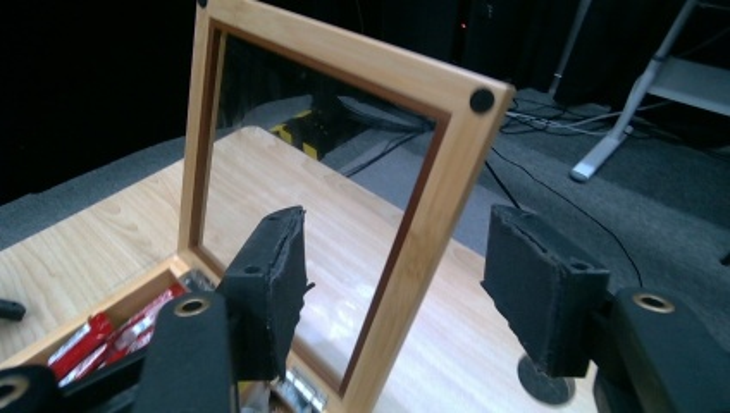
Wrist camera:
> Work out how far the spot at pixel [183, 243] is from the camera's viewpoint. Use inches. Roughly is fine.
About 13 inches.
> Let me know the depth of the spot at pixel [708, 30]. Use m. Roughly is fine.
About 1.35 metres.
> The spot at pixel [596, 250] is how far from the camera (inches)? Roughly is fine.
About 50 inches.
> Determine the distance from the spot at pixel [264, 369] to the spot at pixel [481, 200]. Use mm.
About 1447 millimetres.
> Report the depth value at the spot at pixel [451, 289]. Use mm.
About 405 millimetres.
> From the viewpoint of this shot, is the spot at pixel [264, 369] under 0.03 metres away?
No.
